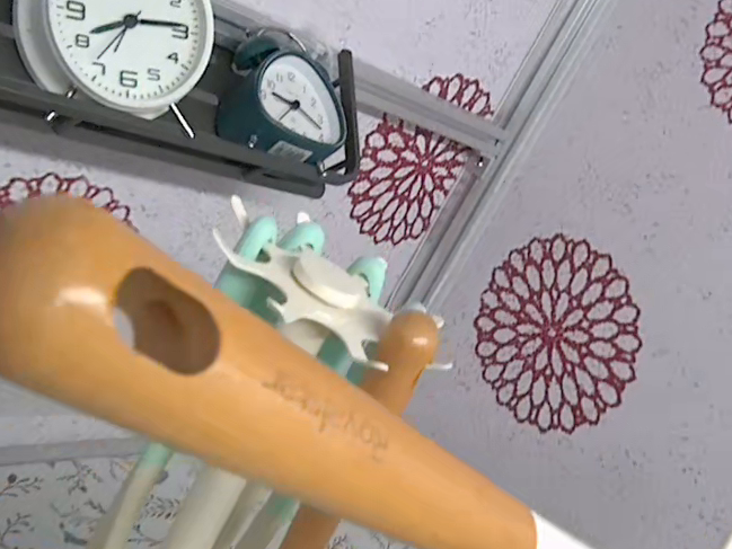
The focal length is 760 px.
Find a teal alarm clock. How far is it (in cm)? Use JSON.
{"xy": [279, 113], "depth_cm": 55.6}
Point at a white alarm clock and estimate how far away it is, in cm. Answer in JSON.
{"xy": [113, 10], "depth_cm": 44.1}
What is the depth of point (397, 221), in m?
0.869
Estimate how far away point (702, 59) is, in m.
0.767
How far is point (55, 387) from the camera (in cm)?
10.5
